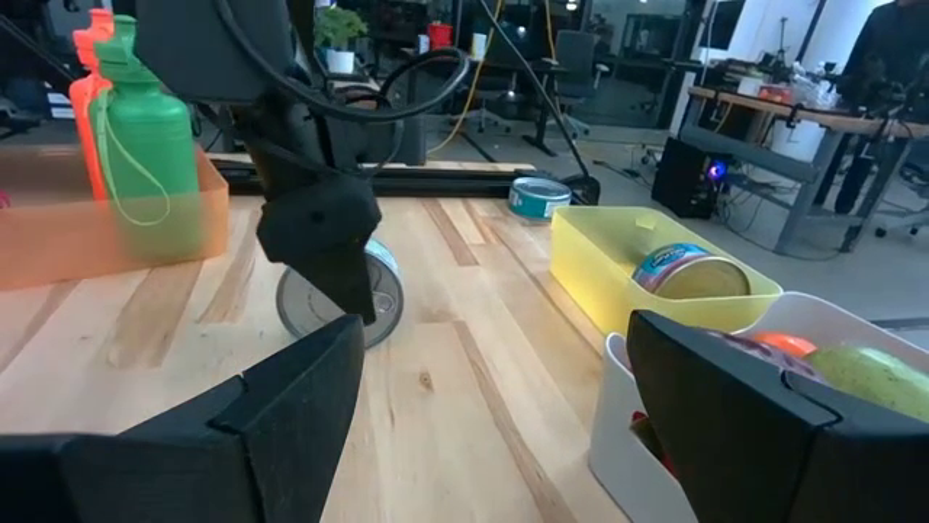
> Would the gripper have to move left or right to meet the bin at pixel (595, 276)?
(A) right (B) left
(A)
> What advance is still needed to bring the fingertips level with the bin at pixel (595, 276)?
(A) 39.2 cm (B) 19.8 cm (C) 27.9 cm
(C)
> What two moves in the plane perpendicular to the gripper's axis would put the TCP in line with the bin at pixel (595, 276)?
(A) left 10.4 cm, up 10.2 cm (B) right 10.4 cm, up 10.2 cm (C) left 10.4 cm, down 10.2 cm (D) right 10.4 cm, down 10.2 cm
(D)
